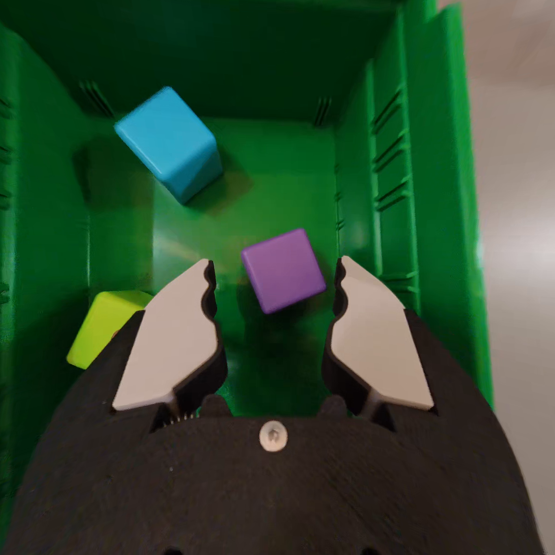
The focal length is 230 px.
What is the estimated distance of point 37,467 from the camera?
49 millimetres

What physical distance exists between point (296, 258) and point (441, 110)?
0.295ft

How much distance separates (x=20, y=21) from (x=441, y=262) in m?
0.231

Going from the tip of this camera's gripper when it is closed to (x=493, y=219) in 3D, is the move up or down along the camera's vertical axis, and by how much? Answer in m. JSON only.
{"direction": "up", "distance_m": 0.041}

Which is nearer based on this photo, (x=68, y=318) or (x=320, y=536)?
(x=320, y=536)

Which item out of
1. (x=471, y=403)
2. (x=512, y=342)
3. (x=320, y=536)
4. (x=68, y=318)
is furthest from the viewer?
(x=512, y=342)

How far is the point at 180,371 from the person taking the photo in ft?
0.220

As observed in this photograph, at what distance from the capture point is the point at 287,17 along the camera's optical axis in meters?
0.118

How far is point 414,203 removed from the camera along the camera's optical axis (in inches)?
4.33

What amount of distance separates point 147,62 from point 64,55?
0.044 metres

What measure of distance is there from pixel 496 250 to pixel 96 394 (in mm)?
281

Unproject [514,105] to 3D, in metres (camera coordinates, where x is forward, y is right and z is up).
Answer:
(0.210, 0.214, 0.155)

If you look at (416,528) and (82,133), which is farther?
(82,133)

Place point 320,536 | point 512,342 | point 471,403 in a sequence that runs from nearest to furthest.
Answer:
point 320,536, point 471,403, point 512,342

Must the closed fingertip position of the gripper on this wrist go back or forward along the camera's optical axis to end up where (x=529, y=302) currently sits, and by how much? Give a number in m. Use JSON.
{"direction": "forward", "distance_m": 0.058}

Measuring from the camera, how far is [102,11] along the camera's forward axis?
0.373 feet

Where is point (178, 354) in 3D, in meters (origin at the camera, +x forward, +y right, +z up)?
(0.072, -0.030, -0.024)

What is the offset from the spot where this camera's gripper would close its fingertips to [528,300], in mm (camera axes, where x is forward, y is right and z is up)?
(58, 219, -30)

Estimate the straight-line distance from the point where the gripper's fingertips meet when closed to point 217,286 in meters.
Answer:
0.054

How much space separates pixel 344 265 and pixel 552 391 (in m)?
0.242

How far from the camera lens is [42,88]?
0.134 m

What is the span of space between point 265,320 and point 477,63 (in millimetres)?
295

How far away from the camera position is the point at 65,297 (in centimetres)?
14.5

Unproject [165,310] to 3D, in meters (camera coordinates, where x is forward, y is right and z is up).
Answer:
(0.089, -0.043, -0.013)

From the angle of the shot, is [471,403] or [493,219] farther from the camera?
[493,219]

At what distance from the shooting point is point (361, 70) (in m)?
0.145

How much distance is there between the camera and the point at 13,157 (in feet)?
0.387
